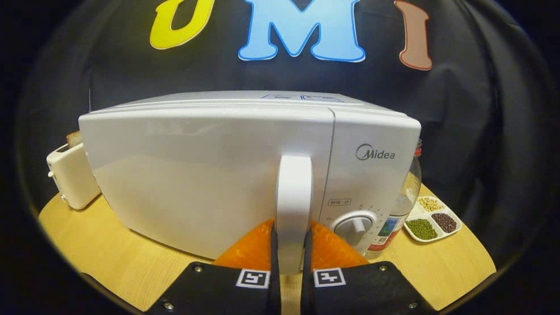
Could you work out the distance between the round knob at (355, 226) and the white microwave at (218, 164)?
Answer: About 11.8 cm.
How far is the surface at (131, 158) to the vertical white door handle at (294, 198)?
Answer: About 14.9 cm.
How far into the scene is the white microwave at (218, 164), counting from the camera?
Answer: About 12.0 cm.
